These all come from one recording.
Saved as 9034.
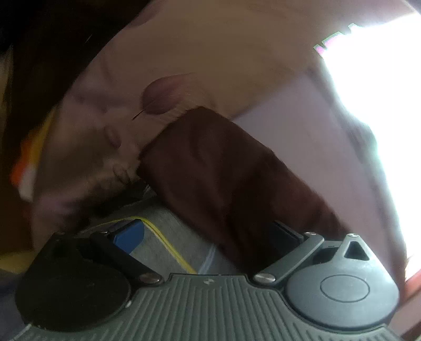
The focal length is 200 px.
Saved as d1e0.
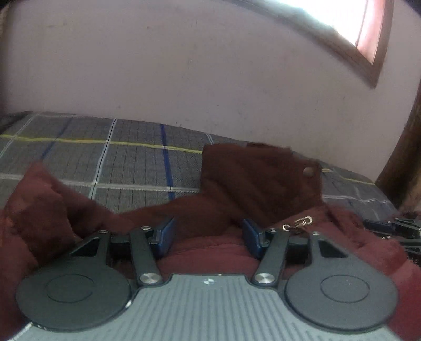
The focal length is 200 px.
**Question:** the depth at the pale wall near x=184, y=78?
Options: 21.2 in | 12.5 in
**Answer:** 12.5 in

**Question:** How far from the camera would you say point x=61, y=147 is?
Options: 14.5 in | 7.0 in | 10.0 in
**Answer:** 10.0 in

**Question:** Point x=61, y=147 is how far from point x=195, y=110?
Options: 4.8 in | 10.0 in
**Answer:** 10.0 in

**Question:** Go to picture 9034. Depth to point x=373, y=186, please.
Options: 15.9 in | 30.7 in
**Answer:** 15.9 in

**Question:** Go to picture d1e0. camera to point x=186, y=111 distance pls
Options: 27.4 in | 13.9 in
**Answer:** 13.9 in

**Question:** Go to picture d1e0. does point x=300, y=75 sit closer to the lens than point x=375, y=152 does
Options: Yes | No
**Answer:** Yes

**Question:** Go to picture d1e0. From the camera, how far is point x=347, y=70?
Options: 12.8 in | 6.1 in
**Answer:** 12.8 in

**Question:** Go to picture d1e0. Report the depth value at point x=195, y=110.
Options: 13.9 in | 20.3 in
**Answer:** 13.9 in

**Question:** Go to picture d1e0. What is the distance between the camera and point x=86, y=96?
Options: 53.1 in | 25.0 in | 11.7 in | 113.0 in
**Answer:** 11.7 in

